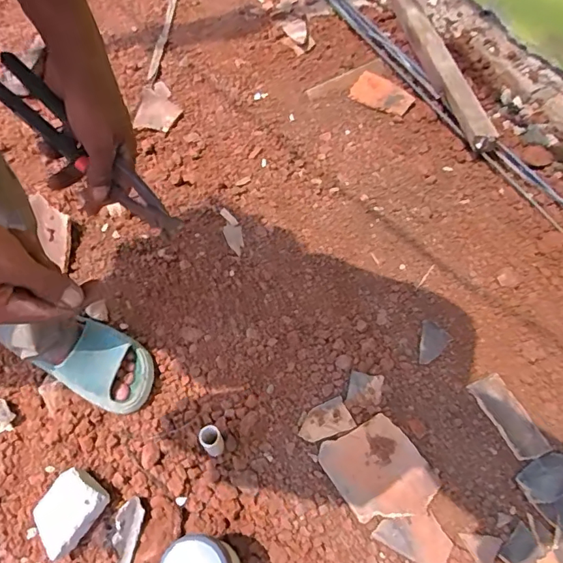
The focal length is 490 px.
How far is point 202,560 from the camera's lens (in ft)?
2.048

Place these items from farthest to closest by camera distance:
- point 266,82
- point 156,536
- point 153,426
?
point 266,82 > point 153,426 > point 156,536

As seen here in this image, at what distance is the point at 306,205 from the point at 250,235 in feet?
0.488

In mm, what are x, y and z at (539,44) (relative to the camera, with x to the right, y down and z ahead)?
(582, -540, 1149)

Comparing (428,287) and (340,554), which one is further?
(428,287)

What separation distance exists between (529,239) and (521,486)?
47.5 cm

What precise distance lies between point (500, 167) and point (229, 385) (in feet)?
2.464

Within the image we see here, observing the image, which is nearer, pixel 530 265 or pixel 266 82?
pixel 530 265

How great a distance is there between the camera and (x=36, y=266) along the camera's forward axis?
36.8cm

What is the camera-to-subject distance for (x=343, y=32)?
4.413ft

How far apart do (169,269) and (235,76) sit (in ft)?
2.034

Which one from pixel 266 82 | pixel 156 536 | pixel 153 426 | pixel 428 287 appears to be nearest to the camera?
pixel 156 536

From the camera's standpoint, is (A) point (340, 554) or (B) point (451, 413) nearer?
(A) point (340, 554)

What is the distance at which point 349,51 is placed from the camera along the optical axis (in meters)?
1.313

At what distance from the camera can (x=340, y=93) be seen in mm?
1247

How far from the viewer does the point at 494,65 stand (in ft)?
4.103

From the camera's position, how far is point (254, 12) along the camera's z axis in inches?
55.05

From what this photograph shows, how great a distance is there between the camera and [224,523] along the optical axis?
29.59 inches

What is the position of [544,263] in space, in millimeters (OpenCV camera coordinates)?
(497, -35, 961)

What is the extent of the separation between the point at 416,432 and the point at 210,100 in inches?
36.48

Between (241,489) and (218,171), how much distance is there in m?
0.685

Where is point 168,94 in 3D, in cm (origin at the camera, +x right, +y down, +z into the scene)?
(-28.9, -47.3, 122.9)

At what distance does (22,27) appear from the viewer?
1401 mm
